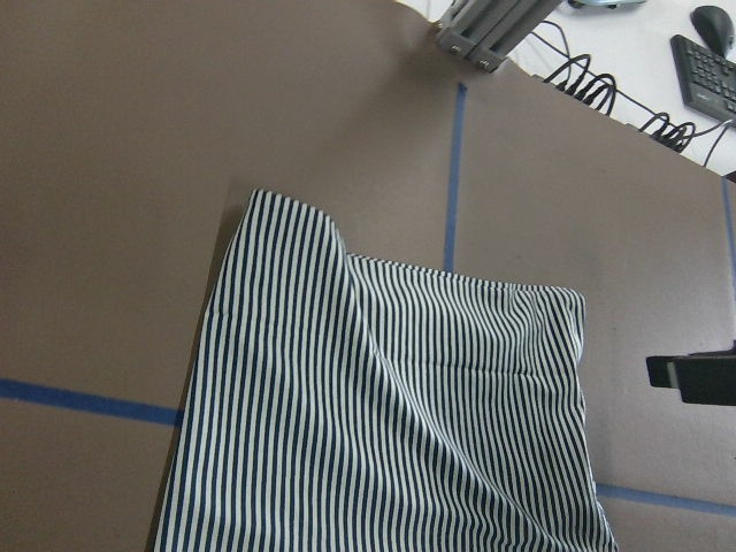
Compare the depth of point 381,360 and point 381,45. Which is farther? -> point 381,45
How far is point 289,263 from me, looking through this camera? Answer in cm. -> 37.6
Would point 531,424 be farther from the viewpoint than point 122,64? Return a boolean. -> True
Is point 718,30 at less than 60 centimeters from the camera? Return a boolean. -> False
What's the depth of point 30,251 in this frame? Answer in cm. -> 31.1
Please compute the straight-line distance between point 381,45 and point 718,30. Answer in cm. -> 90.1
